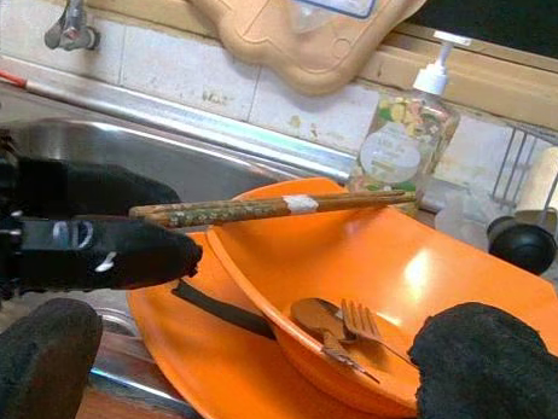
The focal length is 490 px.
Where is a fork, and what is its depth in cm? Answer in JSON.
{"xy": [358, 316], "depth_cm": 29.2}
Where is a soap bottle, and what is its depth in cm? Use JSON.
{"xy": [413, 126], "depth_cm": 46.4}
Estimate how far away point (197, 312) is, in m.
0.26
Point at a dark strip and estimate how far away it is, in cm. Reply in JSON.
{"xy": [228, 313], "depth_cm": 27.1}
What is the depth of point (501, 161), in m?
0.57
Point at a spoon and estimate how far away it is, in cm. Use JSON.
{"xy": [314, 314], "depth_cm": 27.9}
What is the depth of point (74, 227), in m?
0.17
